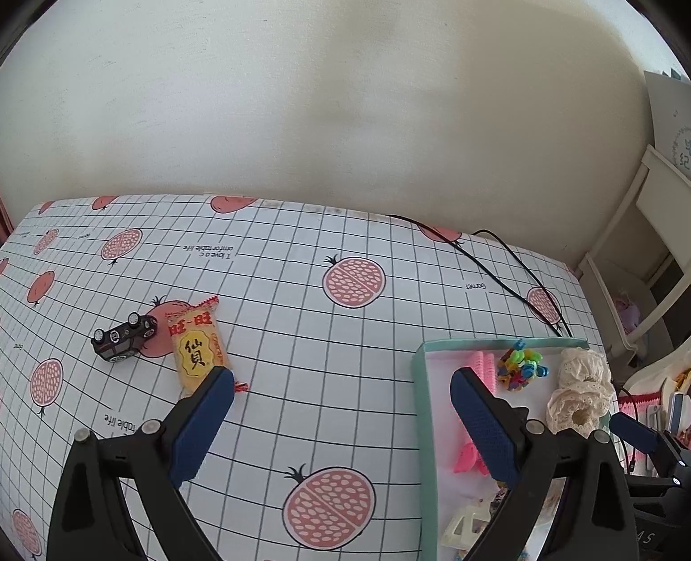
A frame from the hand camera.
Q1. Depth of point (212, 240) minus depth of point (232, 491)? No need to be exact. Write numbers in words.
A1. one hundred sixty-three millimetres

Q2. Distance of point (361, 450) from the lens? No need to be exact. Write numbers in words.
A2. one hundred eighty millimetres

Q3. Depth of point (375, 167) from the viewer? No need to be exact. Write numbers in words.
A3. three hundred ninety millimetres

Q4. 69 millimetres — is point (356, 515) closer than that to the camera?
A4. nope

